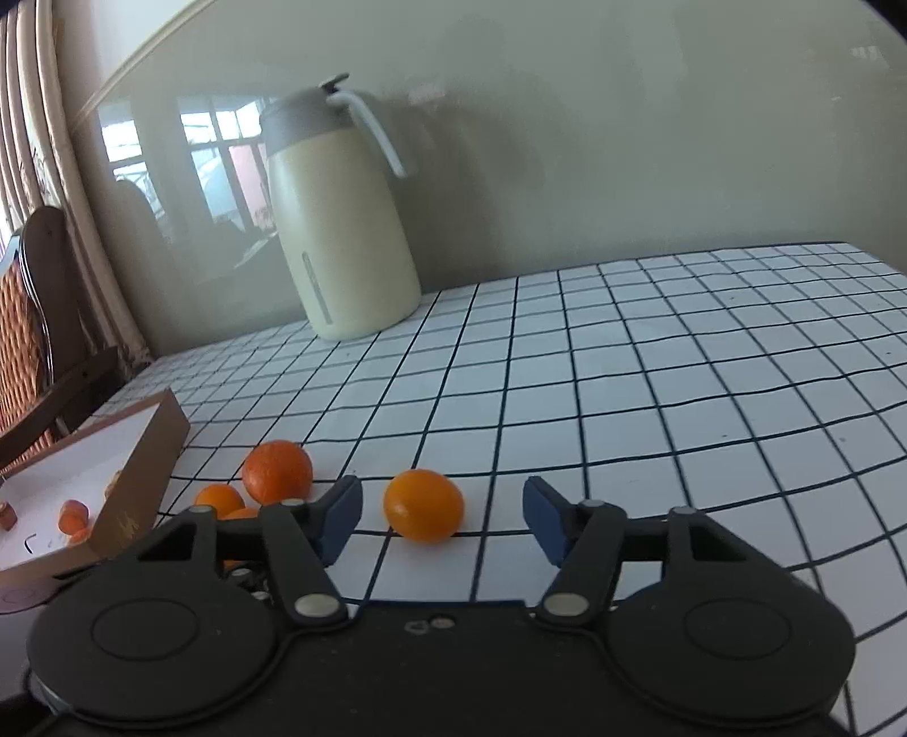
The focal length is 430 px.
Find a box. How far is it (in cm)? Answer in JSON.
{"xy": [136, 479], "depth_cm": 24.1}
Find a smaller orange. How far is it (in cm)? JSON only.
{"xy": [221, 497], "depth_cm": 21.3}
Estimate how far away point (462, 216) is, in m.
0.480
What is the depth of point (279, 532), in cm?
7.9
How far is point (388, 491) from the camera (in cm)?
18.5
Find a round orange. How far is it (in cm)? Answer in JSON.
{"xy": [423, 505], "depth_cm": 17.3}
